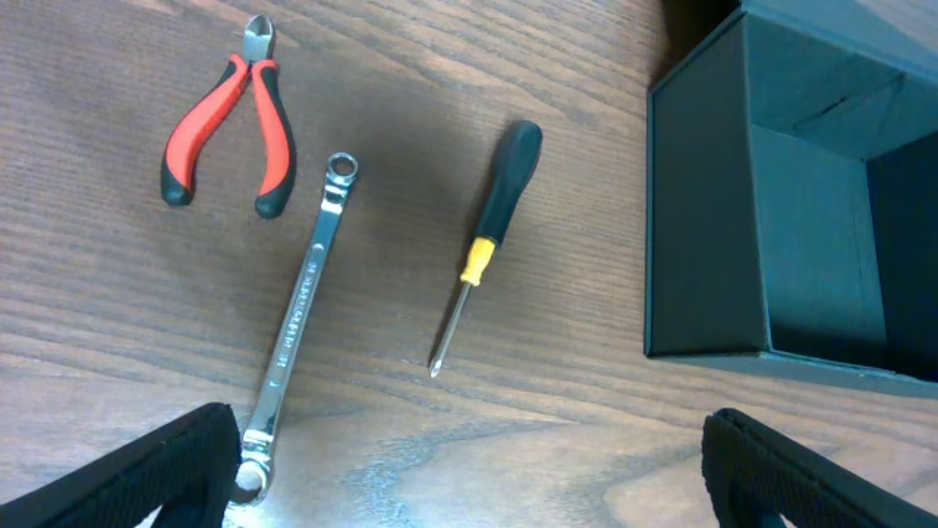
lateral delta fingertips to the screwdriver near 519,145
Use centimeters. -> 3 cm right
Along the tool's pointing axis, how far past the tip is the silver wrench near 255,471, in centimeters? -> 7 cm
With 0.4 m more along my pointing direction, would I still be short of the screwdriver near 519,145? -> no
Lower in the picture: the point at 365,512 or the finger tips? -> the point at 365,512
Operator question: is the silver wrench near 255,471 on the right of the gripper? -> no
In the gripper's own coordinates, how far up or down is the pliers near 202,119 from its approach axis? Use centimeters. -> 4 cm up
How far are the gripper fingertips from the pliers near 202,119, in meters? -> 0.21 m
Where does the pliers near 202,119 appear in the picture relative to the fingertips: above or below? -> above
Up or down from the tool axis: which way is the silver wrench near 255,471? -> down
